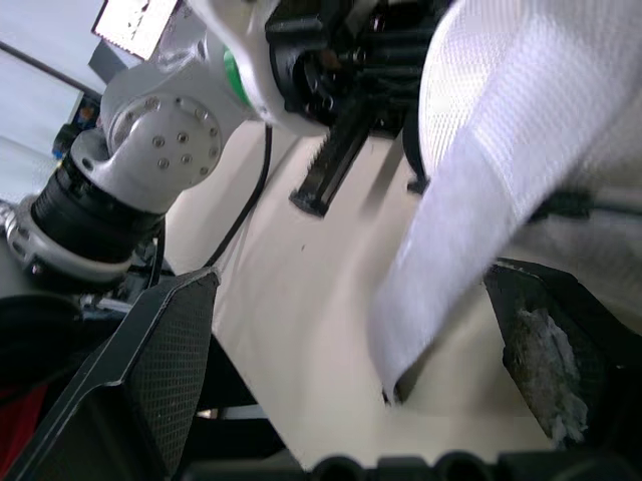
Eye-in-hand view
- I'm wondering how far the point at (428, 375) is from the point at (426, 135).
1) 32.3 cm
2) 3.5 cm
3) 15.3 cm
4) 7.3 cm
- 4) 7.3 cm
- Check which of the point at (384, 415) and the point at (216, 286) is farther from the camera.
1) the point at (384, 415)
2) the point at (216, 286)
- 1) the point at (384, 415)
- Of the two, the point at (260, 350) and the point at (201, 322), which is closest to the camera?
1) the point at (260, 350)
2) the point at (201, 322)
- 2) the point at (201, 322)
